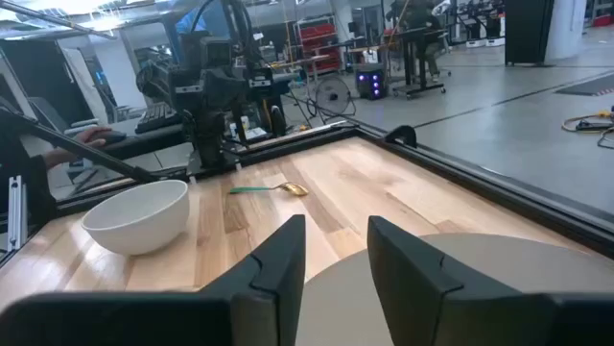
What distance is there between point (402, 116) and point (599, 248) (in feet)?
12.187

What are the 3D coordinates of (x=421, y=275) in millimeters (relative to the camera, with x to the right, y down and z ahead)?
(24, 21, 66)

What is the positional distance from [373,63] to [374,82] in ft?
0.953

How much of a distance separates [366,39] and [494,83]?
199.6 cm

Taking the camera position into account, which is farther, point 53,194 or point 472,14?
point 472,14

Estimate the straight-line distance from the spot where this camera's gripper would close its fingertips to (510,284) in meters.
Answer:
0.267

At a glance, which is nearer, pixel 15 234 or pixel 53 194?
pixel 15 234

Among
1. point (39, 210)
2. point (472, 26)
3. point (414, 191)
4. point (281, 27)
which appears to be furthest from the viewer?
point (472, 26)

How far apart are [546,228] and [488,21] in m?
6.478

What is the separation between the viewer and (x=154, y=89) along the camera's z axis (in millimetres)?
783

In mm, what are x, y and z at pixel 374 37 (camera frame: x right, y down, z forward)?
(1065, -2169, 4934)

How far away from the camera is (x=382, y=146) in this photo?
0.692 meters

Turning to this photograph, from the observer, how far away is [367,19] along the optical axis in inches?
191.79

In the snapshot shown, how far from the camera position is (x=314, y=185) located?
1.899 ft

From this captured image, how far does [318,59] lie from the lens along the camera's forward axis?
4.919 meters

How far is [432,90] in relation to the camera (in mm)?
4742

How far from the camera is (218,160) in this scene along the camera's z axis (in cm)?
73.0

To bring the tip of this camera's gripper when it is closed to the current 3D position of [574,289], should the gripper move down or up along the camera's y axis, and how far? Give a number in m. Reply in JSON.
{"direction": "down", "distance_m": 0.082}

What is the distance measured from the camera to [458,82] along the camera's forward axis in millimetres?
4962

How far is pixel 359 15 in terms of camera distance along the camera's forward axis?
4.865 m

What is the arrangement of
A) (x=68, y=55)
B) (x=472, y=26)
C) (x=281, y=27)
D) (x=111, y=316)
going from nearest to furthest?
(x=111, y=316), (x=68, y=55), (x=281, y=27), (x=472, y=26)

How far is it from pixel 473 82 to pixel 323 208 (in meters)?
5.183

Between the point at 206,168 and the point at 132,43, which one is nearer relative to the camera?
the point at 206,168

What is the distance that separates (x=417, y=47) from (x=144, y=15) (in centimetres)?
384.7

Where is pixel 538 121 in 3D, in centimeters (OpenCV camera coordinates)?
(214.4, -48.9, 287.5)

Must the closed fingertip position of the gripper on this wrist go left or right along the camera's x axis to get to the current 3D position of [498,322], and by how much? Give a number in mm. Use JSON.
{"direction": "right", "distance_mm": 17}

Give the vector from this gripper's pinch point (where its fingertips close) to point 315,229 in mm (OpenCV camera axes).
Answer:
(1, 58, 333)
